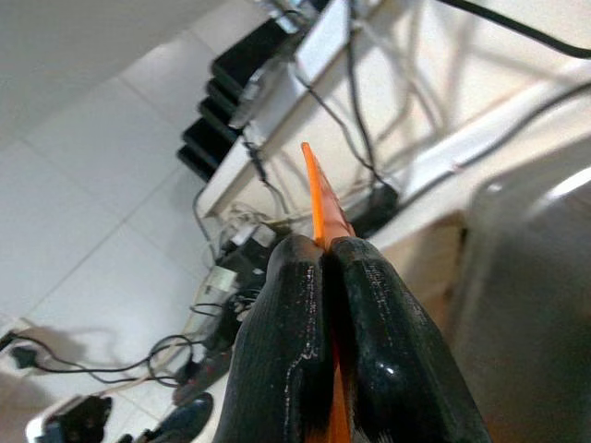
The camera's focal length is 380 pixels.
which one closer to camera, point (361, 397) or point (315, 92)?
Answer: point (361, 397)
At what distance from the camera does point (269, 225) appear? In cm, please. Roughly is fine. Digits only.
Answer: 76
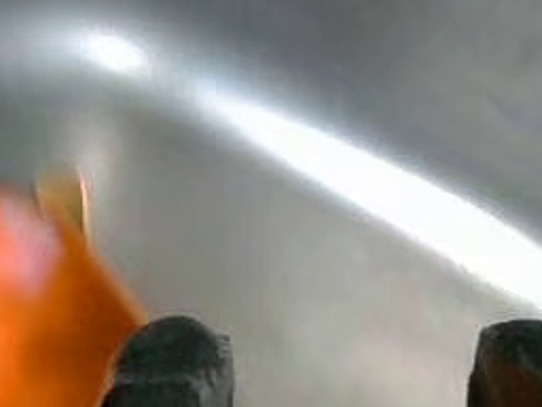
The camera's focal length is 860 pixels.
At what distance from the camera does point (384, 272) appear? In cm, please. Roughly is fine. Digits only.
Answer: 33
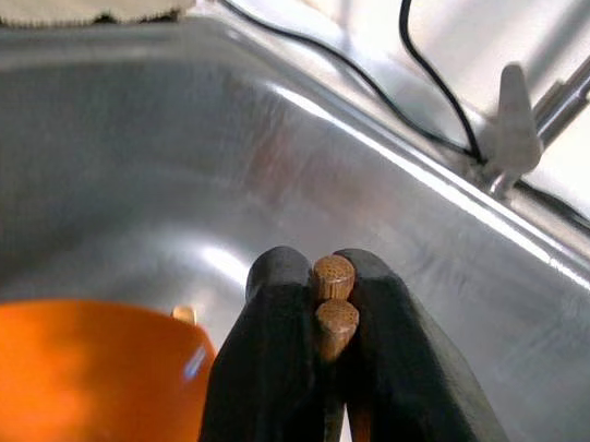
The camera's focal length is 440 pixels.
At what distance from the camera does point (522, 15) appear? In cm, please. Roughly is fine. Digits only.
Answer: 35
